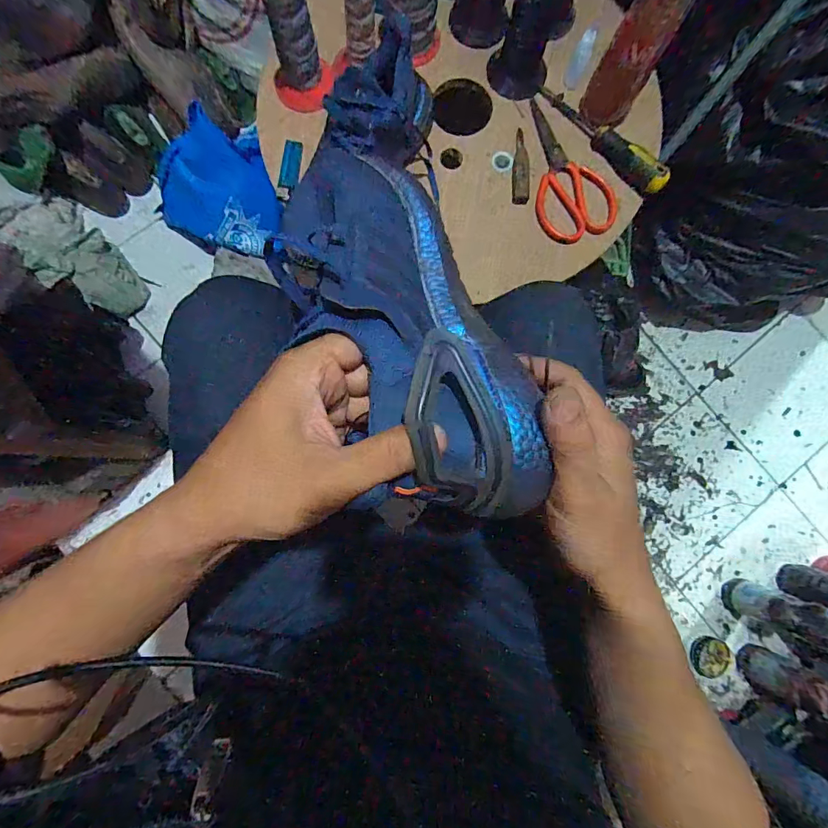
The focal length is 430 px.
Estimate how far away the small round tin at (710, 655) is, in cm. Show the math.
Edge pixels: (710, 636), (710, 679)
Physical size parallel to the image plane ~ 8.5 cm
Size in the image = 679 - 636 = 43 px
Depth = focal length * physical size / size in the image = 430 * 8.5 / 43 = 85.0 cm
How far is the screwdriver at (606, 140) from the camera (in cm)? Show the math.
Edge pixels: (540, 89), (663, 188)
Physical size parallel to the image plane ~ 20.6 cm
Size in the image = sqrt((663 - 540)**2 + (188 - 89)**2) = 158 px
Depth = focal length * physical size / size in the image = 430 * 20.6 / 158 = 56.1 cm
